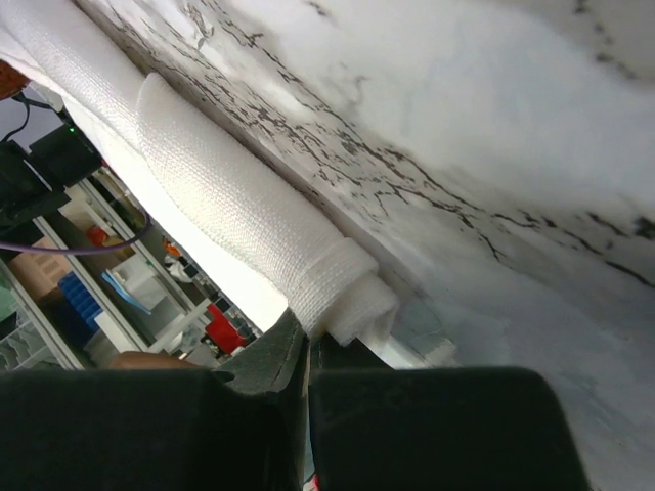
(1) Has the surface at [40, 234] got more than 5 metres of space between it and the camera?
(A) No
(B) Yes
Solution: A
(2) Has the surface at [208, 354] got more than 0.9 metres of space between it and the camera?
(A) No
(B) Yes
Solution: B
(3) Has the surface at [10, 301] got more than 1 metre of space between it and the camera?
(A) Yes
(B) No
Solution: A
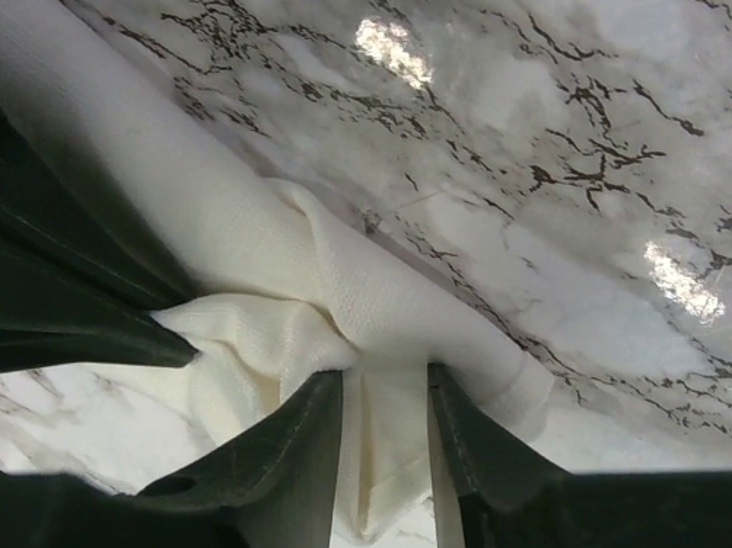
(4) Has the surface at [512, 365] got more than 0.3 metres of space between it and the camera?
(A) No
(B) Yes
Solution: A
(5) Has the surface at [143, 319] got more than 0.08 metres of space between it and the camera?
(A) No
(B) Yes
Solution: B
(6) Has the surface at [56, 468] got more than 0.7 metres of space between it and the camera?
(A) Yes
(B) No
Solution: B
